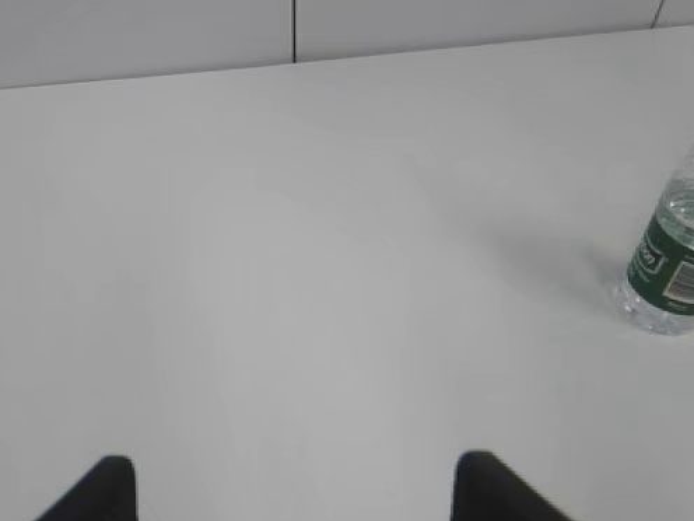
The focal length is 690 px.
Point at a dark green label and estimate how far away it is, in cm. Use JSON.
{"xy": [682, 279], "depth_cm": 42.4}
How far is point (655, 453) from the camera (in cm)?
38.8
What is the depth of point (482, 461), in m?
0.109
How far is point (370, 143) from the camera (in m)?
0.596
